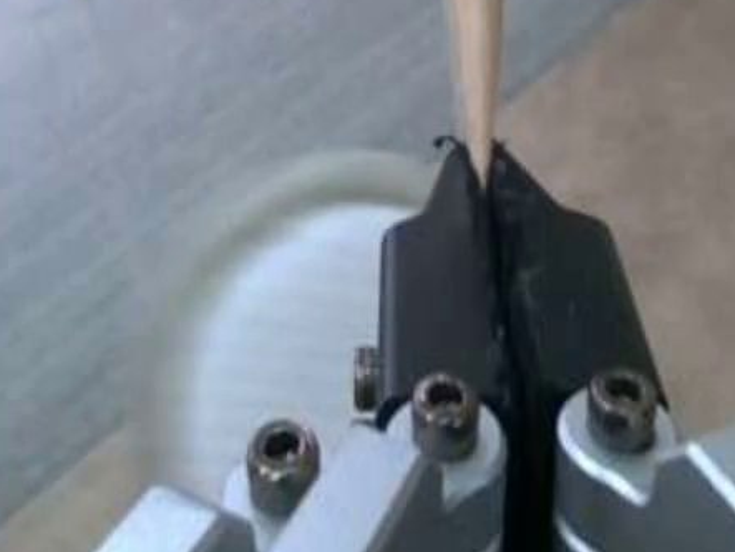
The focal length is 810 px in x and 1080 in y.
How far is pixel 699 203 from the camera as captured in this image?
70.6 cm

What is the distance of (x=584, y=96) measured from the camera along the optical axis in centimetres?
88.3

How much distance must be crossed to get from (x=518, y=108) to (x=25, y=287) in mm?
619

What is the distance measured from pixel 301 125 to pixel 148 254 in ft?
0.78

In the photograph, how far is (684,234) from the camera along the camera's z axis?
68.8cm

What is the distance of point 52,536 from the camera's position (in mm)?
712

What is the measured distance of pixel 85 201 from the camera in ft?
3.68

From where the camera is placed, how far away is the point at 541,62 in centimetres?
96.5

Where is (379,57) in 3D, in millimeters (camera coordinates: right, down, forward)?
(16, -233, 1127)

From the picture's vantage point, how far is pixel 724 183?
28.02 inches

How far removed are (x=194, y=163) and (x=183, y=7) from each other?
56.1 cm

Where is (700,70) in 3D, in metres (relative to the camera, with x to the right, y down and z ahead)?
(0.359, -0.166, 0.842)

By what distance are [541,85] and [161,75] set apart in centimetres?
70.1

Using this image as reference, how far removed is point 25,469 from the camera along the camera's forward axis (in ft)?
2.55

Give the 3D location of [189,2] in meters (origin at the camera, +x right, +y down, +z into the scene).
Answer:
(-0.349, -0.406, 1.580)

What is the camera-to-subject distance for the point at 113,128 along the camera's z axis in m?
1.26
